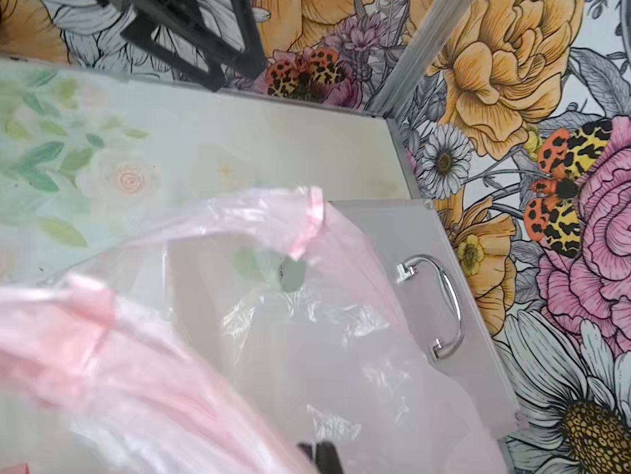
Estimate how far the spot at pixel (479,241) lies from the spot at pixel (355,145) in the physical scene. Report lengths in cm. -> 26.4
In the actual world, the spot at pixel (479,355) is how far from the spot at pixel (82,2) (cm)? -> 67.0
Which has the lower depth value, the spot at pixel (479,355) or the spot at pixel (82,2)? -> spot at pixel (479,355)
